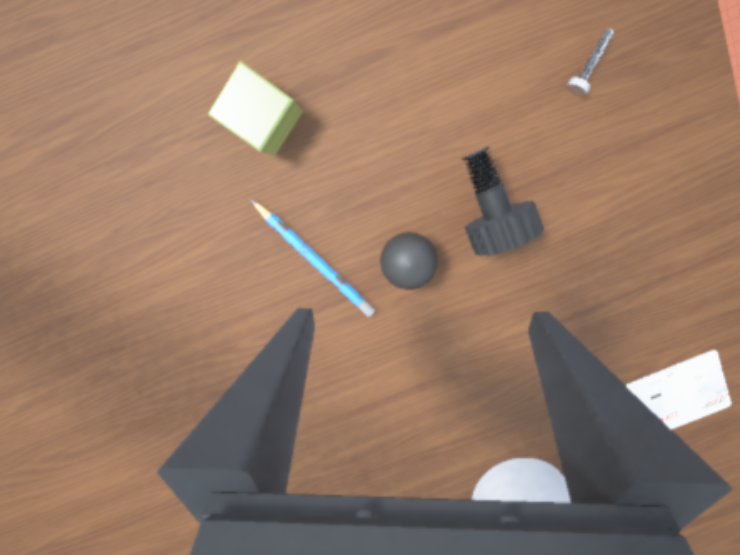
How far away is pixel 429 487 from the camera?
0.329 m

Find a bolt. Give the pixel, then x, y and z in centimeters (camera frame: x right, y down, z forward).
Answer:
(497, 210), at (8.3, -4.3, 24.3)

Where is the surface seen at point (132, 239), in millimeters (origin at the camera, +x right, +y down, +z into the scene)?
(-171, -28, 284)

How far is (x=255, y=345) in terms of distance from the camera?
302 millimetres

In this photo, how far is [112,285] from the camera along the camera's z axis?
11.49 inches

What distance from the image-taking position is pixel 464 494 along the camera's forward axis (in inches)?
13.02

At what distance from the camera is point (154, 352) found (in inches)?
11.95

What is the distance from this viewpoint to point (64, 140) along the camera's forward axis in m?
0.268

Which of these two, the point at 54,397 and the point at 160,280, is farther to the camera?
the point at 54,397

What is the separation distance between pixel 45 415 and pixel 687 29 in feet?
1.814

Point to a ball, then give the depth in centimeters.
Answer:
(409, 260), 24.4 centimeters

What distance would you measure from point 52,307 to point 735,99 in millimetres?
519

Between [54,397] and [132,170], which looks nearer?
[132,170]

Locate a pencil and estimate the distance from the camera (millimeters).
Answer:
(315, 260), 278 millimeters

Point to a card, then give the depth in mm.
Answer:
(685,390), 306 mm

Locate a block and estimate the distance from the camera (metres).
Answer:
(255,110), 0.228 metres

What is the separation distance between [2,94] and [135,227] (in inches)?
4.65

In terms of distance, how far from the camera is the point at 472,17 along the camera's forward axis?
24.7cm

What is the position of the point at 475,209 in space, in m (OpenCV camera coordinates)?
(0.079, -0.050, 0.275)

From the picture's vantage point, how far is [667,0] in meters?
0.242

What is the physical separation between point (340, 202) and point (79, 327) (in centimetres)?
22.0
